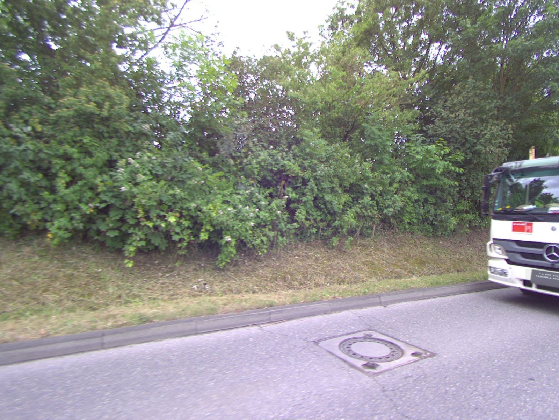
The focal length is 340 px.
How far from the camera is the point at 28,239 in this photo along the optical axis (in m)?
5.83

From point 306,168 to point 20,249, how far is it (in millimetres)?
5574

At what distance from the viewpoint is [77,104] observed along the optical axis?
551 cm

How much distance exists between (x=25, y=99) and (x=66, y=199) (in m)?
1.86

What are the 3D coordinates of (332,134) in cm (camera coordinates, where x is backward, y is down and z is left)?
(-1016, -215, -157)

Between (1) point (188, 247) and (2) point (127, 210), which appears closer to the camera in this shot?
(2) point (127, 210)

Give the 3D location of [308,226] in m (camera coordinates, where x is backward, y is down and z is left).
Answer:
(-8.23, 0.38, -0.71)

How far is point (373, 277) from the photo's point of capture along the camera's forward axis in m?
7.39

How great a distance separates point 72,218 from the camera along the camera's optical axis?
5.57 m

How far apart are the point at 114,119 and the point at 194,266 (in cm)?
284

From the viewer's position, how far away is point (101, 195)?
567 centimetres

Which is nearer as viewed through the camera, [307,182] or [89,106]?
[89,106]

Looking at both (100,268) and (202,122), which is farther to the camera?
(202,122)

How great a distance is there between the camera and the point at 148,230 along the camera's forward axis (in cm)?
610

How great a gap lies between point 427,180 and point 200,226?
671 centimetres

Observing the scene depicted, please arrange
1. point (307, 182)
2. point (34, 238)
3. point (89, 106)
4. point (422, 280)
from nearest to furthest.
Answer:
point (89, 106) < point (34, 238) < point (422, 280) < point (307, 182)

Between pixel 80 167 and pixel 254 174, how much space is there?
11.0 feet

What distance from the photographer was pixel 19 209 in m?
5.37

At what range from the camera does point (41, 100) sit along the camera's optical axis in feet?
19.1

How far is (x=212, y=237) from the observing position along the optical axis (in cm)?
661

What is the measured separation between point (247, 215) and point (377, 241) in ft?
12.6

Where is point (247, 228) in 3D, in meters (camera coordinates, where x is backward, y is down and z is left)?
(-7.19, 0.37, 0.65)

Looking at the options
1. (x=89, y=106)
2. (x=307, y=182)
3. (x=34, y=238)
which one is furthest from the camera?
(x=307, y=182)
